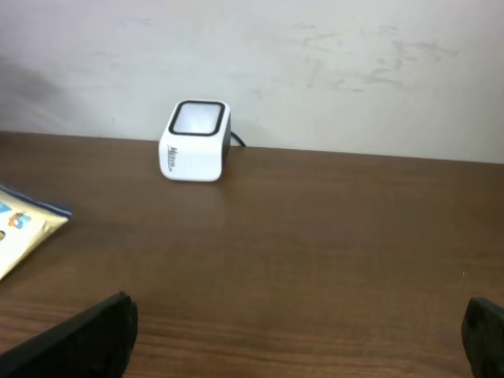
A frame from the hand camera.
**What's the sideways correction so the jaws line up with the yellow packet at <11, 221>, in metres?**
Best guess: 0.288 m left.

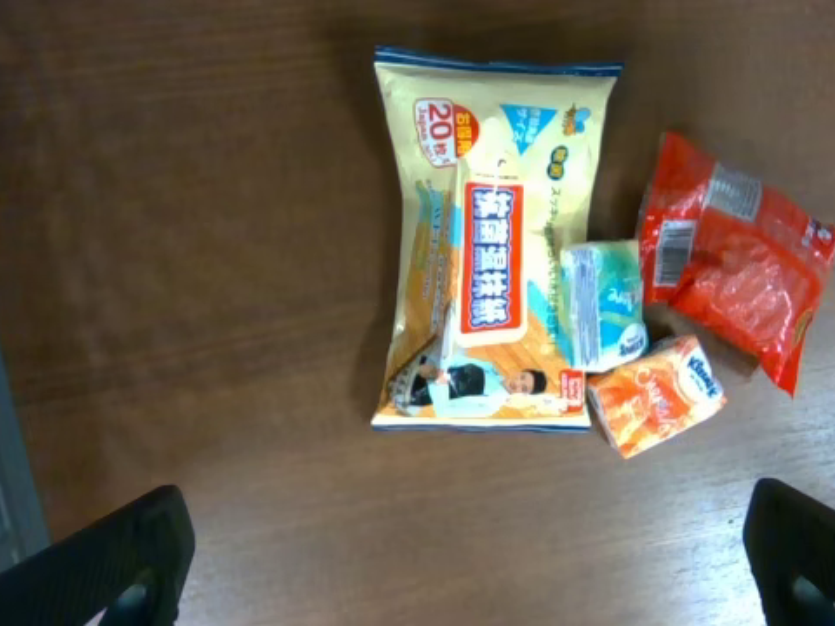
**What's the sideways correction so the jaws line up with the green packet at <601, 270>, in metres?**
Best guess: 0.072 m right.

